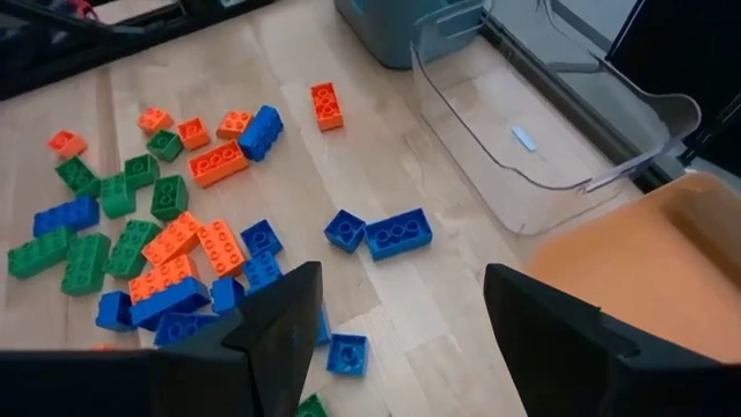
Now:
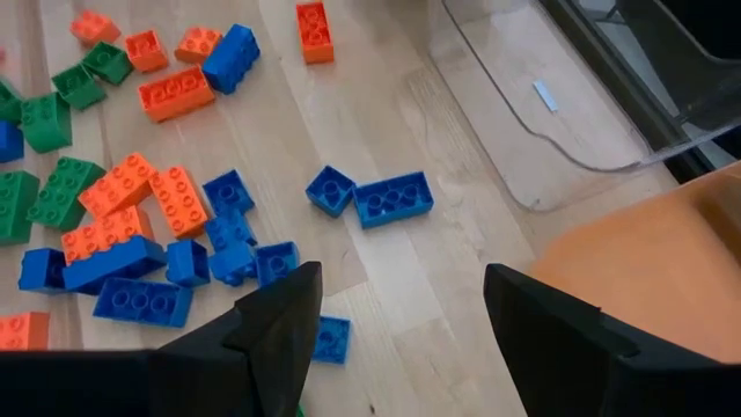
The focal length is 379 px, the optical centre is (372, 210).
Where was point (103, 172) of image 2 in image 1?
[161, 229]
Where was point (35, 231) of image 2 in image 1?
[107, 280]
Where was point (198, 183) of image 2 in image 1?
[236, 232]
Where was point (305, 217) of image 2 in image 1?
[324, 254]
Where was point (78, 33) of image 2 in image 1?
[142, 125]
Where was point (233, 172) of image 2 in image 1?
[264, 221]
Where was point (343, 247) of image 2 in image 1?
[358, 277]
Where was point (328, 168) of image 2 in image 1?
[342, 211]
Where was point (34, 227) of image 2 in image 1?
[106, 277]
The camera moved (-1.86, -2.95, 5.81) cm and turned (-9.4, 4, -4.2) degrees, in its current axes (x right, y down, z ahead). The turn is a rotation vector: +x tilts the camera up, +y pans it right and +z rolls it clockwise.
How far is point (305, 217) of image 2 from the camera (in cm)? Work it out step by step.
Match in image 1: (324, 254)
Lens distortion: small
Without the rotation = (324, 254) rotated by (9.4, -4, 4.2) degrees = (296, 187)
Parallax in y = 187 - 217 = -30 px
Pixels from centre = 187 - 210 = -23 px
Depth = (focal length × move down - pixels from centre × move ahead) / parallax = (379 × (-2.95) - (-23) × 5.81) / (-30) = (-1118.05 - (-133.63)) / (-30) = -984.42 / (-30) = 32.8 cm
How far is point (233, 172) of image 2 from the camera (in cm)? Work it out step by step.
Match in image 1: (264, 221)
Lens distortion: small
Without the rotation = (264, 221) rotated by (9.4, -4, 4.2) degrees = (235, 149)
Parallax in y = 149 - 172 = -23 px
Pixels from centre = 149 - 210 = -61 px
Depth = (focal length × move down - pixels from centre × move ahead) / parallax = (379 × (-2.95) - (-61) × 5.81) / (-23) = (-1118.05 - (-354.41)) / (-23) = -763.64 / (-23) = 33.2 cm
